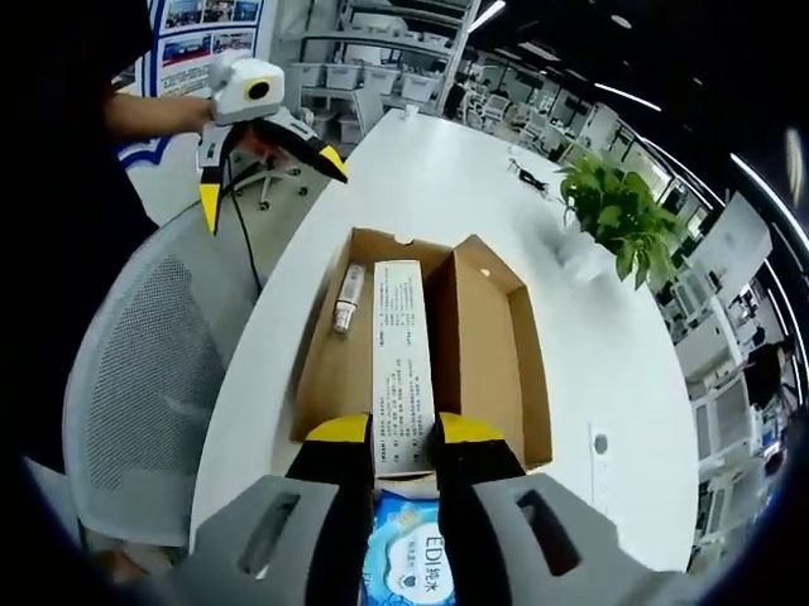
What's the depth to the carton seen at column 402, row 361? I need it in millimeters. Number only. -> 125
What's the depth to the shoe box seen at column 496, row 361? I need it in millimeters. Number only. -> 331
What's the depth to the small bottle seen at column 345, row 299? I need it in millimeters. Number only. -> 361
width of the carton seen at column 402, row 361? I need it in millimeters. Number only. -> 27
